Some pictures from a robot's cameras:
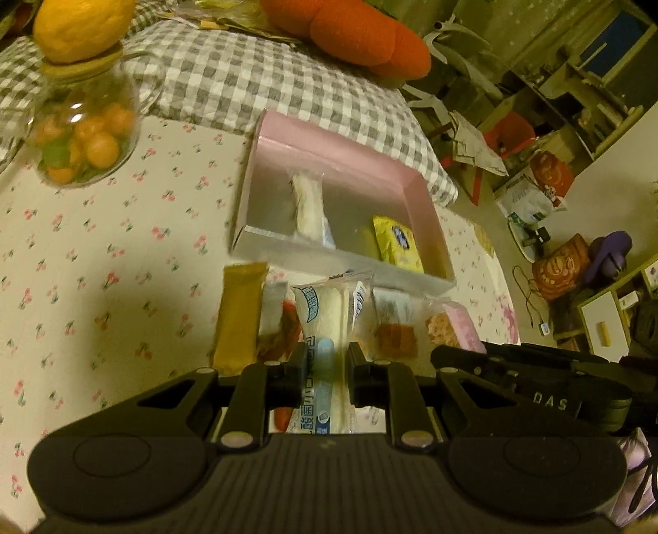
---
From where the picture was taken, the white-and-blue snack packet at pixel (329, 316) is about fifteen centimetres away.
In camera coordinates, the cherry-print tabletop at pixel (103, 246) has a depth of twenty-one centimetres.
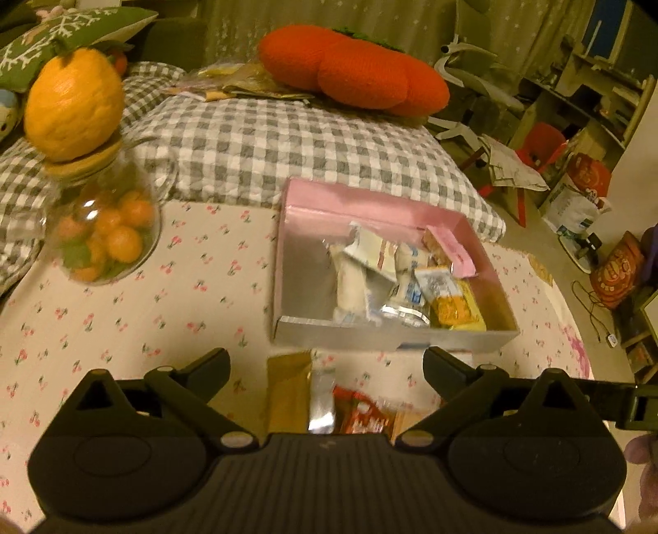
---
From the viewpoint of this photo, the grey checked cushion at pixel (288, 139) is thirty-six centimetres away.
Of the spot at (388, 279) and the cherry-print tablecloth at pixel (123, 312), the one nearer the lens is the cherry-print tablecloth at pixel (123, 312).
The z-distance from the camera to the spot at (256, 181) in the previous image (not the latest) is thirty-two centimetres.
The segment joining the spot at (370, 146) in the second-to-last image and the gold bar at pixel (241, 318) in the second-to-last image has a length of twenty-nine centimetres.
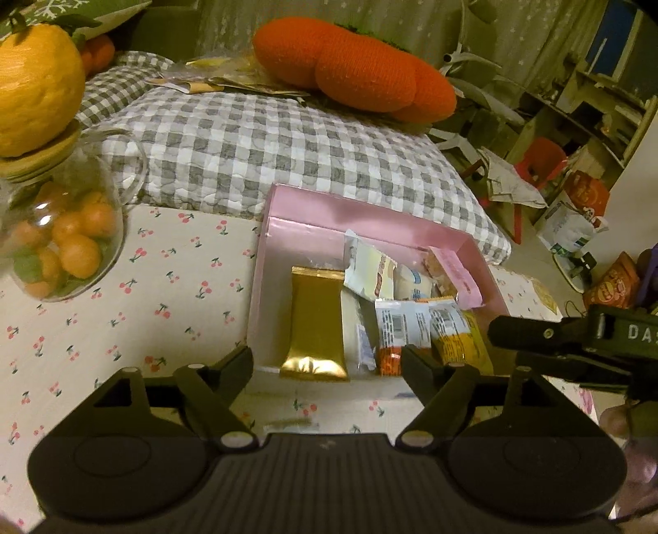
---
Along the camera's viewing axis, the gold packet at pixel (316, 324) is twenty centimetres out.
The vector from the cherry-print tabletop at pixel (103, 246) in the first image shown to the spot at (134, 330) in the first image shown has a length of eight centimetres.
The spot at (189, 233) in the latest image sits twenty-eight centimetres from the camera.
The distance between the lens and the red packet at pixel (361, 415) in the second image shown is twenty-one centimetres.
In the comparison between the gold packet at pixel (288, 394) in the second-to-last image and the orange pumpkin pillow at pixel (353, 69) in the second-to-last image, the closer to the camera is the gold packet.
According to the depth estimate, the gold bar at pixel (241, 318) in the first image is twenty-three centimetres from the camera.
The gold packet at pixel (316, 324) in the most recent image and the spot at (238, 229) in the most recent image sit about fifteen centimetres from each other.
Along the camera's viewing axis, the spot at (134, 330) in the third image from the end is twenty centimetres out.
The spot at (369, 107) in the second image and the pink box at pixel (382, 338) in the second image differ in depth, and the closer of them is the pink box at pixel (382, 338) in the second image.
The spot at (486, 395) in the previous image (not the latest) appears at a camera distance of seven centimetres.
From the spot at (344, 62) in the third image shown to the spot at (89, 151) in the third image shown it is thirty-one centimetres.
